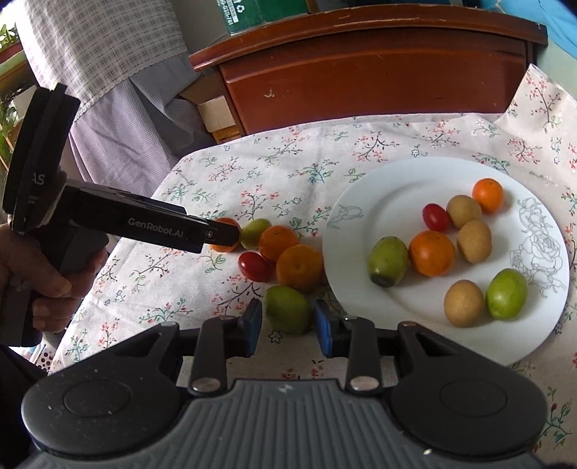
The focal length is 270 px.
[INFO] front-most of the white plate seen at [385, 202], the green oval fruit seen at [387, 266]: green oval fruit
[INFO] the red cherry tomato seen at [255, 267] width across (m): 0.019
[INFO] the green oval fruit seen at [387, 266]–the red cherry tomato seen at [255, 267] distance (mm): 98
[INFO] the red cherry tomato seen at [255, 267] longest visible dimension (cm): 2.9
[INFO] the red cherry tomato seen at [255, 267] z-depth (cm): 20.3
